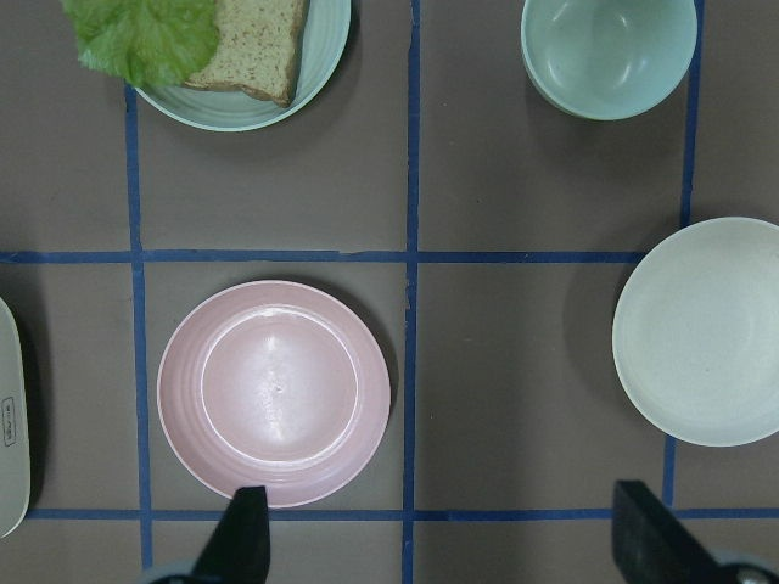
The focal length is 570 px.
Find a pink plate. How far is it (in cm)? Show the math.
Position in the image: (274, 392)
Endpoints: (159, 365), (388, 419)
Size in the image = √((388 − 159)² + (419 − 365)²) = 235 px
Actual size ≈ 20.8 cm
Depth = focal length × actual size / size in the image = 570 × 20.8 / 235 = 50.5 cm
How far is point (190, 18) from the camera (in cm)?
45.7
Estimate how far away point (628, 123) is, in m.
0.49
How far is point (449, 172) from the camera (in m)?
0.50
